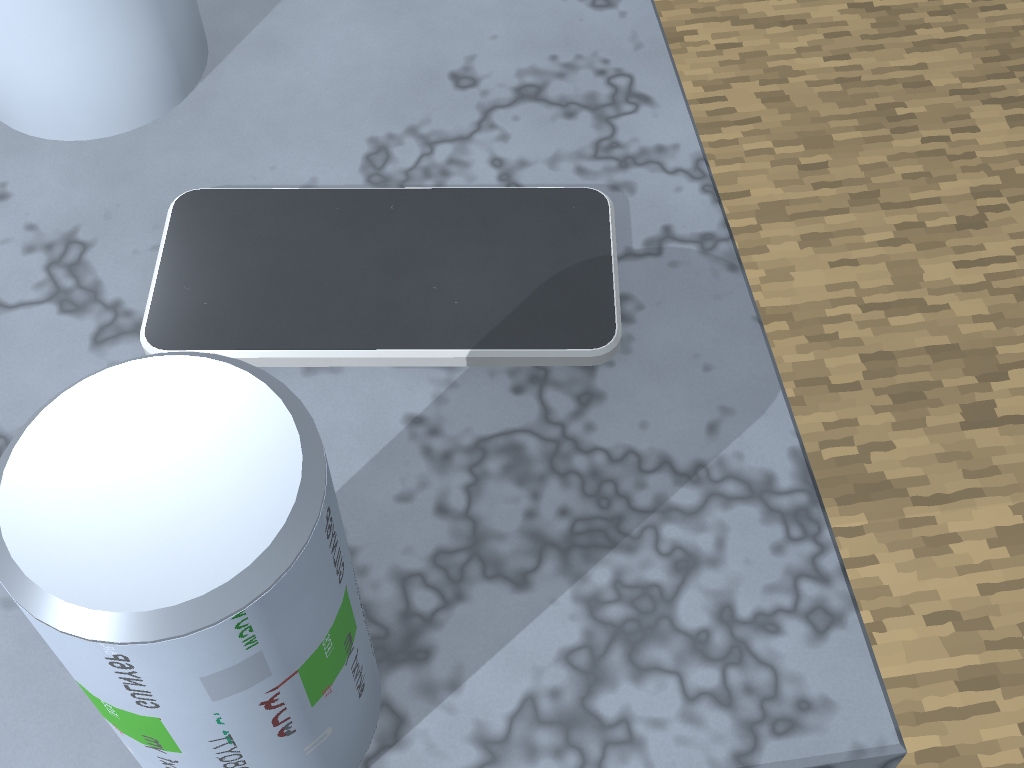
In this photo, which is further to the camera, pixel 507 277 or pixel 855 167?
pixel 855 167

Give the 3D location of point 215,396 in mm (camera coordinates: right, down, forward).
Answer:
(-60, 3, 247)

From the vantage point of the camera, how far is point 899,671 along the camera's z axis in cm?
125.0

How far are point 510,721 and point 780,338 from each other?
48.28 inches

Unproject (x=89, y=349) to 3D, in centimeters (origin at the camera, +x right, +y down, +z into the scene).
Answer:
(-14.1, -1.2, 40.8)

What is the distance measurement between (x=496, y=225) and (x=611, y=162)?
5.9cm

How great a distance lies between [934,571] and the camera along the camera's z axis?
131.6cm

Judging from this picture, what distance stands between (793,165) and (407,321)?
1.373 meters

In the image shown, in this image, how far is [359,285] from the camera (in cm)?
41.3

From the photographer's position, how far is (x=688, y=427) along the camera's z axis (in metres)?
0.388

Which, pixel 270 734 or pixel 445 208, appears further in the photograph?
pixel 445 208

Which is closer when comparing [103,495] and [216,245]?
[103,495]

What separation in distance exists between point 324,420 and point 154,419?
0.484ft

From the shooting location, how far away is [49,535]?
0.749ft

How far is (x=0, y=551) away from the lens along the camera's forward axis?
0.748ft

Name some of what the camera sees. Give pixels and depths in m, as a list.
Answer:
- can [192, 565]: 0.224 m

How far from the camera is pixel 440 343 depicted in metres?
0.398

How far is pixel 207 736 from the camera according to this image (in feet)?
0.850
